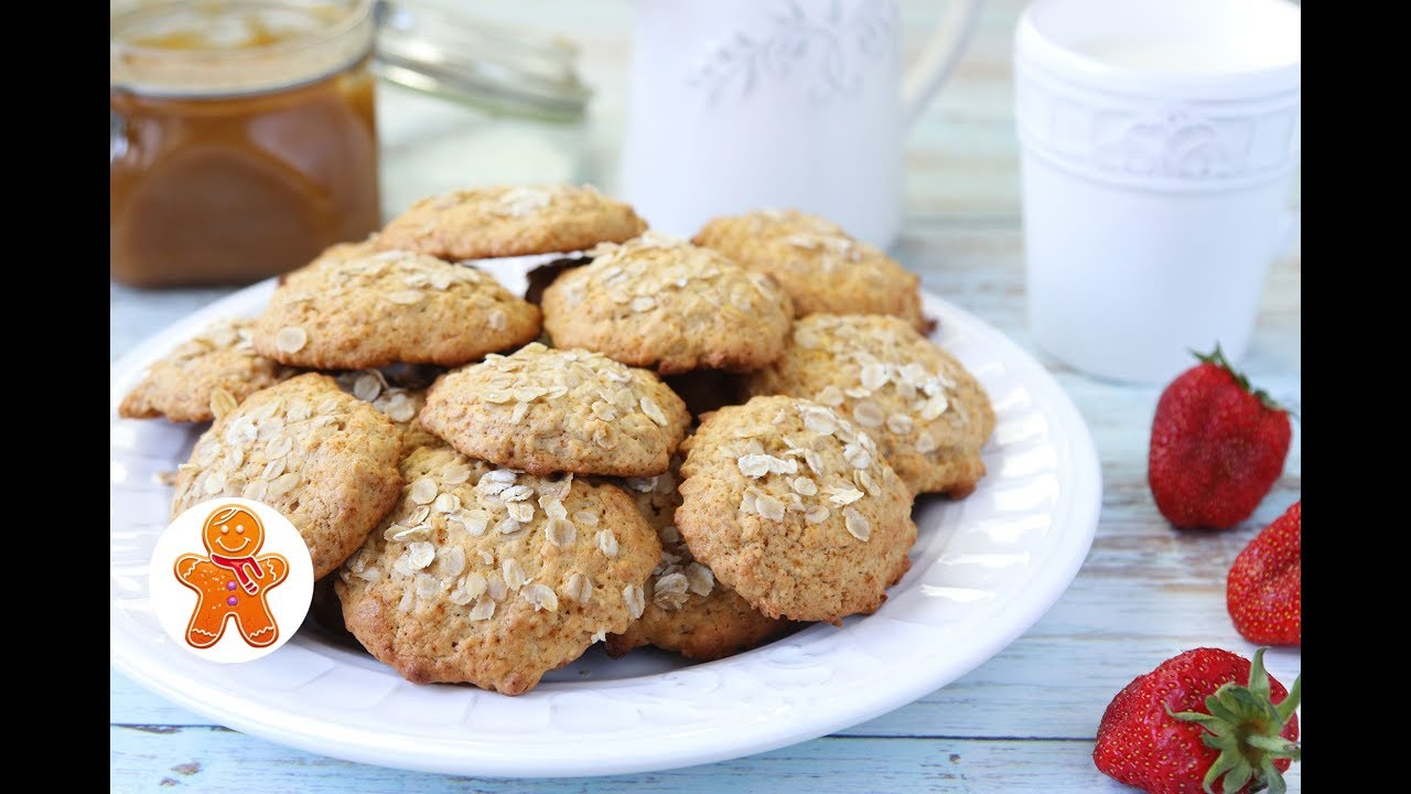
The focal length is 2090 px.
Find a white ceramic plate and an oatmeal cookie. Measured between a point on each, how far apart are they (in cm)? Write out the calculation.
White ceramic plate: at (646, 687), depth ≈ 46.1 cm
Oatmeal cookie: at (495, 573), depth ≈ 46.2 cm
Difference in the image plane ≈ 4.2 cm
Depth difference = 46.2 − 46.1 = 0.1 cm
Straight-line distance = √(difference in the image plane² + depth difference²) = √(4.2² + 0.1²) = 4.2 cm
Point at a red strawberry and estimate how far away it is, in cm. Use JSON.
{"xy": [1201, 727], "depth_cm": 46.0}
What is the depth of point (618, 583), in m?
0.466
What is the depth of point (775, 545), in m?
0.472
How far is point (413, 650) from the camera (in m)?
0.458
